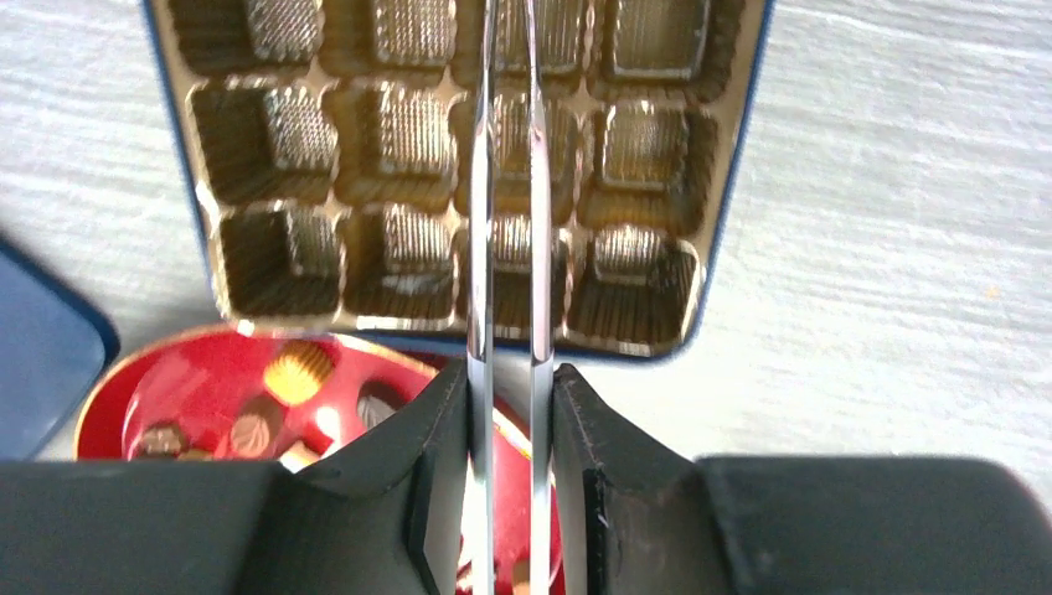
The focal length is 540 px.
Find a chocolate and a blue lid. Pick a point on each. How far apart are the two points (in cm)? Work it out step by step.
Chocolate: at (257, 424), depth: about 28.9 cm
Blue lid: at (60, 343), depth: about 29.7 cm
Gap in the image plane: about 12.3 cm
Depth gap = 29.7 - 28.9 = 0.8 cm
Total distance = sqrt(gap in the image plane^2 + depth gap^2) = sqrt(12.3^2 + 0.8^2) = 12.3 cm
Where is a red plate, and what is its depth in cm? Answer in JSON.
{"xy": [187, 381], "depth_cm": 29.8}
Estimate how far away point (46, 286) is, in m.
0.274
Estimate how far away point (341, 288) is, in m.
0.207
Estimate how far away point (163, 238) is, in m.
0.263
